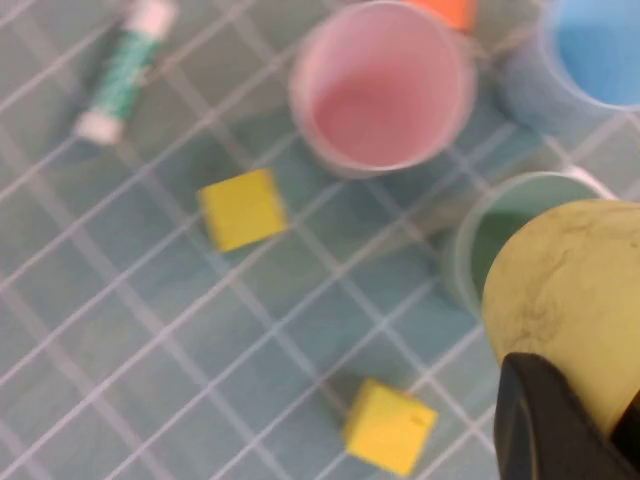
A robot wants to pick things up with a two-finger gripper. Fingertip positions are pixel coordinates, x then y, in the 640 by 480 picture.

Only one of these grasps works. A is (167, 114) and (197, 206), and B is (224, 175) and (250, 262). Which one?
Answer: B

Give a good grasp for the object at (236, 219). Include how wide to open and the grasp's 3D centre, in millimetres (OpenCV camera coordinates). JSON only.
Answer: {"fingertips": [[232, 141], [261, 289]], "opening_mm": 85, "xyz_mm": [-42, -18, 338]}

